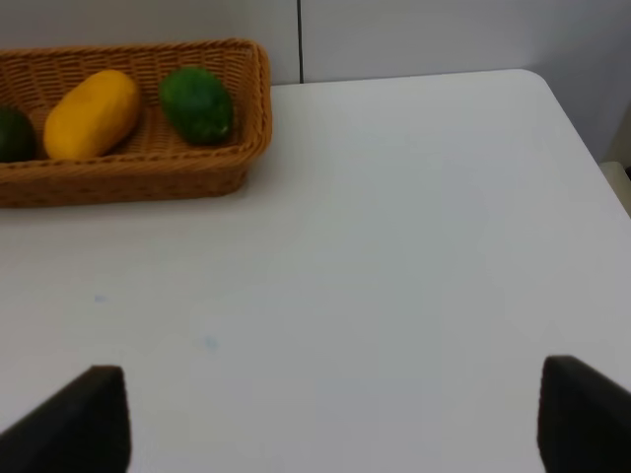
Question: At what distance from the camera does the tan basket near (x=149, y=172) appear? Measure in cm. Return JSON.
Answer: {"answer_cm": 49.2}

Question: distance camera the spot at pixel (x=180, y=99)
Measure in cm. Return JSON.
Answer: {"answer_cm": 56.0}

Question: Which is farther out, the spot at pixel (x=615, y=99) or the spot at pixel (x=327, y=320)? Return JSON.
Answer: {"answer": "spot at pixel (x=615, y=99)"}

Question: Which object, the spot at pixel (x=486, y=297) or the spot at pixel (x=242, y=52), has more distance to the camera? Return JSON.
Answer: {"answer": "spot at pixel (x=242, y=52)"}

Question: How far away from the viewer does the spot at pixel (x=183, y=41) sit? Measure in cm. Return JSON.
Answer: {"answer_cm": 64.2}

